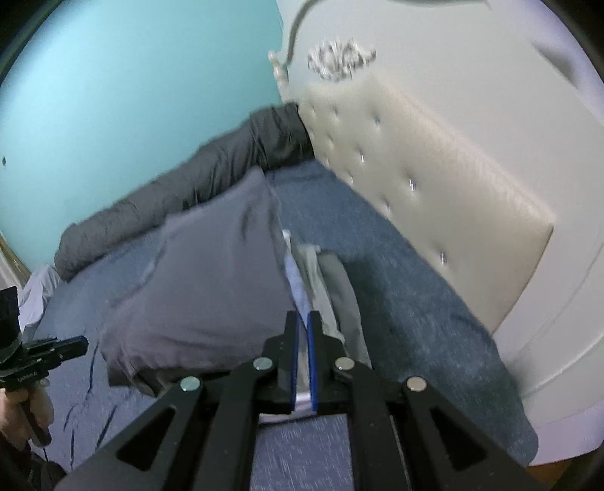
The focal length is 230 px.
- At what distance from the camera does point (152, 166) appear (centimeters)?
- Point (152, 166) sits about 105 centimeters away.
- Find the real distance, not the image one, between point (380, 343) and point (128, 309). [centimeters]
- Straight line: 34 centimeters.
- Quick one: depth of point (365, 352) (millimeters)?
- It's 256 millimeters away.
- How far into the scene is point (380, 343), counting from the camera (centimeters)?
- Estimated at 32 centimeters.
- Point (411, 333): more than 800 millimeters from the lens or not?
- no
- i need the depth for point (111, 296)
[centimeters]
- About 69 centimeters.
